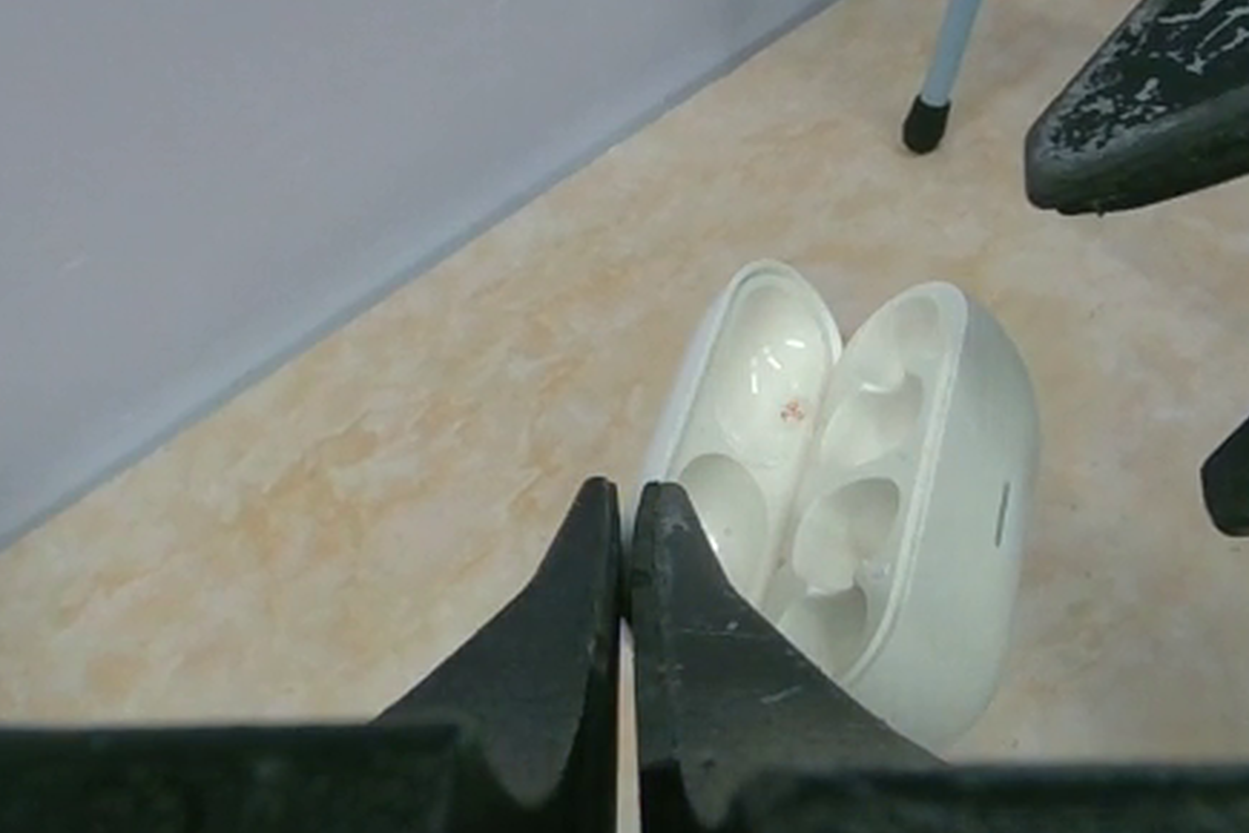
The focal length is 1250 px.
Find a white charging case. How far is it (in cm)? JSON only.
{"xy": [845, 452], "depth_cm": 15.9}
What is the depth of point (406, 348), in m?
0.62
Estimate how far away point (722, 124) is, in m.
0.66
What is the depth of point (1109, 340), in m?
0.49
